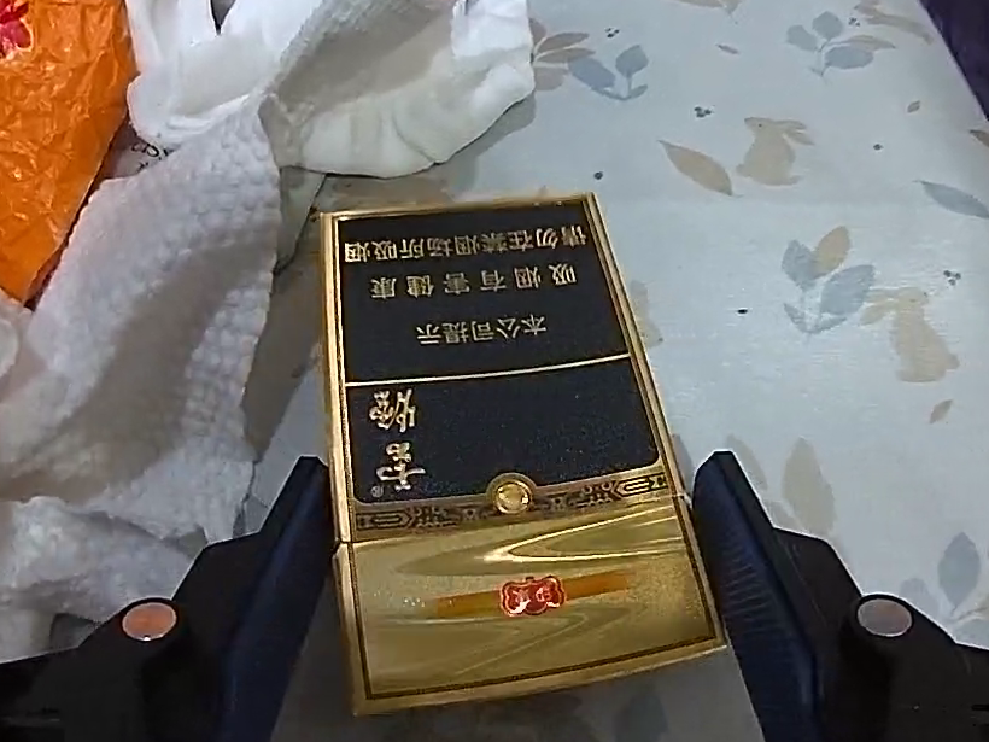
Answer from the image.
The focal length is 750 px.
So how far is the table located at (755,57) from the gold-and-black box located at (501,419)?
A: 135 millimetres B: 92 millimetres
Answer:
A: 135 millimetres
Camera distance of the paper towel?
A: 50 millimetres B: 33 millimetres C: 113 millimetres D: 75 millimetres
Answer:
C: 113 millimetres
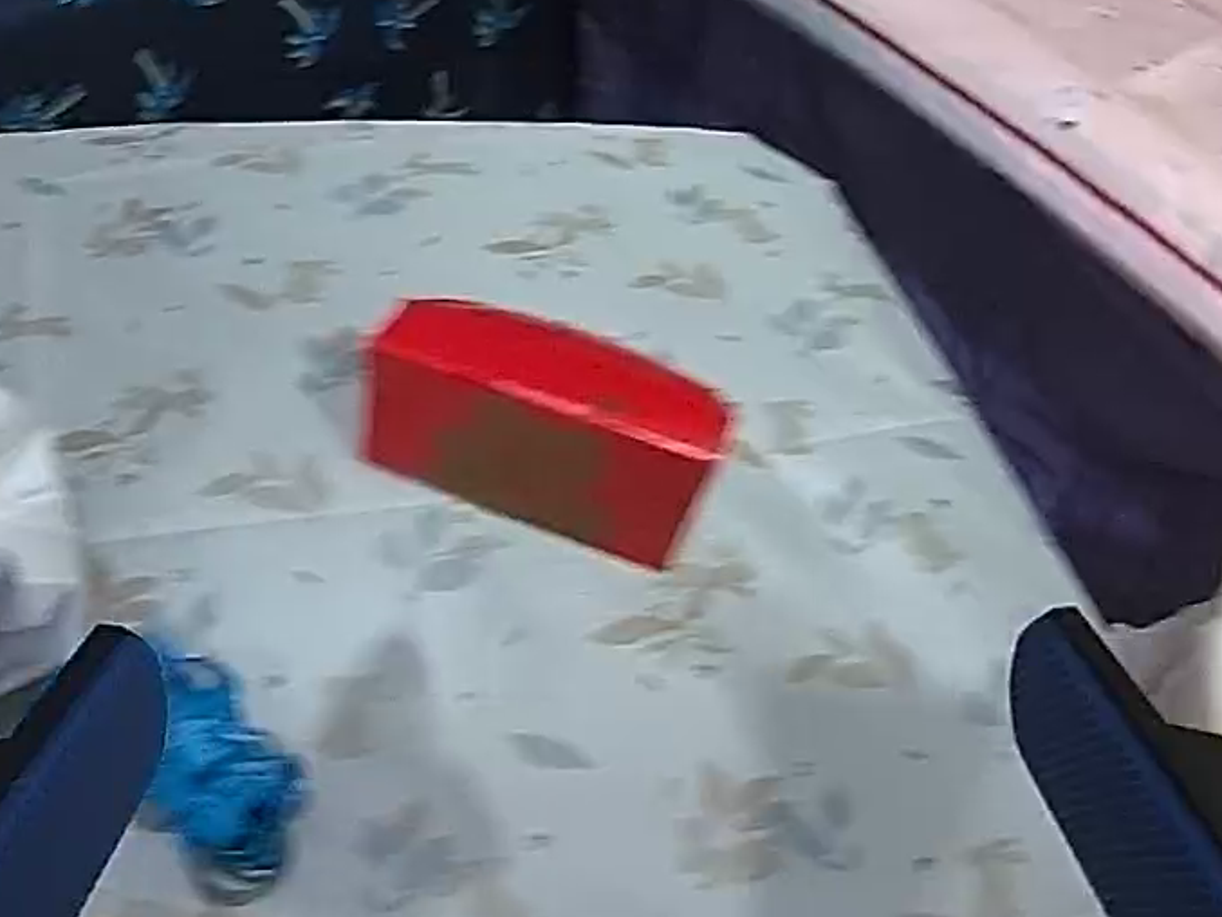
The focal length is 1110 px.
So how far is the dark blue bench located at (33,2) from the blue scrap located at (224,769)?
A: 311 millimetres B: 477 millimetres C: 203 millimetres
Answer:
B: 477 millimetres
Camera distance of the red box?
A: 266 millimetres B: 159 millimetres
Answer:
A: 266 millimetres
